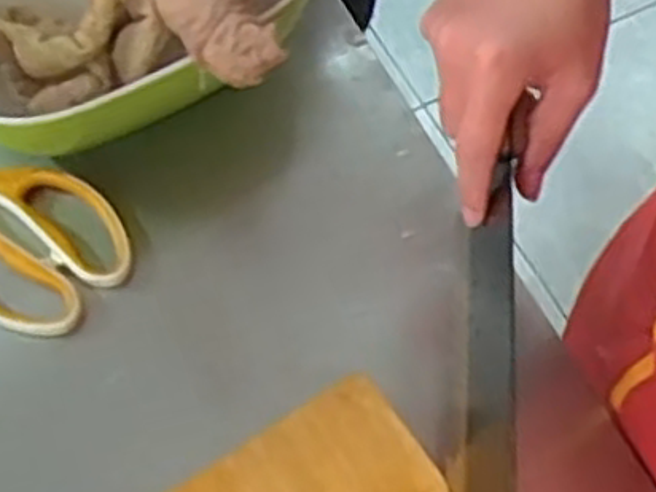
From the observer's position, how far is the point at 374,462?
541 mm

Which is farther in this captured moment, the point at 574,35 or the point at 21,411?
the point at 21,411

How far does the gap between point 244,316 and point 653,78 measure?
4.101 feet

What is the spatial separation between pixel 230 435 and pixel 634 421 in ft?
0.709

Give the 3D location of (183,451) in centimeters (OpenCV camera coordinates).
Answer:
(-7.9, 11.2, 59.0)

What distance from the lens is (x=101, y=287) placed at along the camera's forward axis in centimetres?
59.8

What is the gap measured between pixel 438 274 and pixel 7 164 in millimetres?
265

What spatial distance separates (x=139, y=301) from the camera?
59.8cm

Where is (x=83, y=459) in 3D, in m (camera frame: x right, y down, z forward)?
(-0.132, 0.114, 0.581)

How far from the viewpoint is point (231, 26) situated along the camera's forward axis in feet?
1.687

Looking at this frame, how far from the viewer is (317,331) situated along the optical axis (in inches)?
23.78

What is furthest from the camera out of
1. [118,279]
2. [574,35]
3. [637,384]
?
[118,279]

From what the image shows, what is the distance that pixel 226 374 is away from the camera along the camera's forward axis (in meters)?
0.596

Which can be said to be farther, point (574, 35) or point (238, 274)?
point (238, 274)

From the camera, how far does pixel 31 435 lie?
57.6cm

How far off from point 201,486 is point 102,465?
7.7cm

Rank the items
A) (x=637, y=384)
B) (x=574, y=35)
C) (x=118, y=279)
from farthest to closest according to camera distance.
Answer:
(x=118, y=279)
(x=637, y=384)
(x=574, y=35)

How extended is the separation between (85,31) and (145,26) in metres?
0.035

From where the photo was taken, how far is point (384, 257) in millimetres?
619

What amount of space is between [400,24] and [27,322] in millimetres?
1183

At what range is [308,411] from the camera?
54.8cm

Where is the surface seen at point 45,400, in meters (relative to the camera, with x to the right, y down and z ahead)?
(-0.152, 0.083, 0.579)
